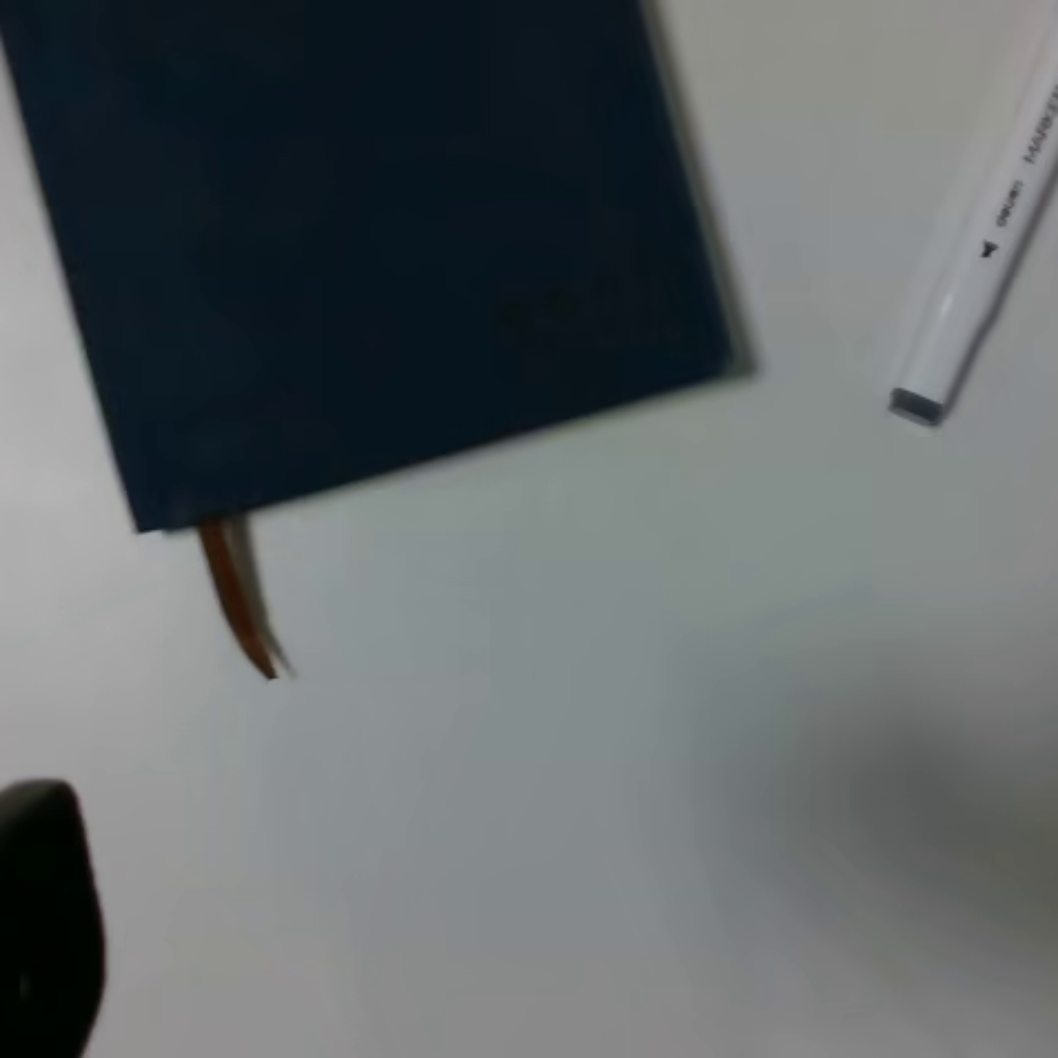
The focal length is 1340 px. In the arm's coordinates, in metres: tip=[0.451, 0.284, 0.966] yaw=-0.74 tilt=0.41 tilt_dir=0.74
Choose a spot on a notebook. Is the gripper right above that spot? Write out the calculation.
Notebook: at (355, 229)
Going straight down, the gripper lands at: (577, 650)
Offset right in the picture ≈ -0.054 m
Offset up in the picture ≈ 0.107 m
Picture right, in the arm's axes = (cos(yaw), sin(yaw)) = (cos(-0.74), sin(-0.74)) = (0.738, -0.674)
Picture up, in the arm's axes = (-sin(yaw), cos(yaw)) = (0.674, 0.738)
Move = offset right × picture right + offset up × picture up = -0.054 × (0.738, -0.674) + 0.107 × (0.674, 0.738) = (0.032, 0.115) m
Goal = tip + move = (0.451, 0.284) + (0.032, 0.115) = (0.483, 0.399) m
Distance to move = √(0.032² + 0.115²) = 0.119 m
Lined up (within 0.02 m)? 0.119 ≥ 0.02, so no
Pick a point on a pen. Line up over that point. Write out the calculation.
Pen: at (1001, 205)
Going straight down, the gripper lands at: (577, 650)
Offset right in the picture ≈ 0.113 m
Offset up in the picture ≈ 0.117 m
Picture right, in the arm's axes = (cos(yaw), sin(yaw)) = (cos(-0.74), sin(-0.74)) = (0.738, -0.674)
Picture up, in the arm's axes = (-sin(yaw), cos(yaw)) = (0.674, 0.738)
Move = offset right × picture right + offset up × picture up = 0.113 × (0.738, -0.674) + 0.117 × (0.674, 0.738) = (0.162, 0.010) m
Goal = tip + move = (0.451, 0.284) + (0.162, 0.010) = (0.613, 0.294) m
Distance to move = √(0.162² + 0.010²) = 0.162 m
Lined up before the move (within 0.02 m)? 0.162 ≥ 0.02, so no
